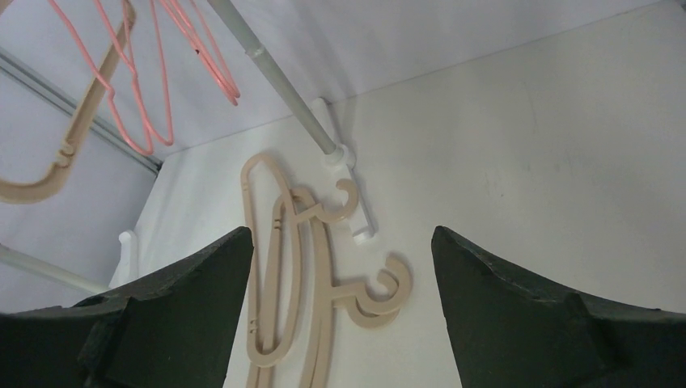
Could you work out the distance between point (142, 258) and point (451, 369)?
a: 138 centimeters
b: 68 centimeters
=> b: 68 centimeters
Depth check: is point (470, 206) in front of point (142, 258) from the camera's point of view?
a: Yes
b: No
=> a: Yes
Estimate depth: point (451, 369).
a: 11 centimeters
b: 6 centimeters
c: 20 centimeters
d: 39 centimeters
=> d: 39 centimeters
What distance separates point (625, 250) from the camera?
a: 20 centimeters
b: 71 centimeters
c: 135 centimeters
d: 38 centimeters
=> d: 38 centimeters
Need the closer of point (539, 234) and point (205, 28) to the camera.
a: point (205, 28)
b: point (539, 234)
=> b: point (539, 234)
What is the distance between point (489, 18) and point (539, 234), measured point to point?
a: 37 centimeters
b: 123 centimeters
c: 67 centimeters
d: 224 centimeters
=> a: 37 centimeters
Point (489, 18): more than 110 centimeters from the lens or not?
a: Yes
b: No
=> b: No
What distance is there between point (470, 206) and point (625, 250)?
a: 5 centimeters
b: 18 centimeters
c: 10 centimeters
d: 33 centimeters
=> b: 18 centimeters
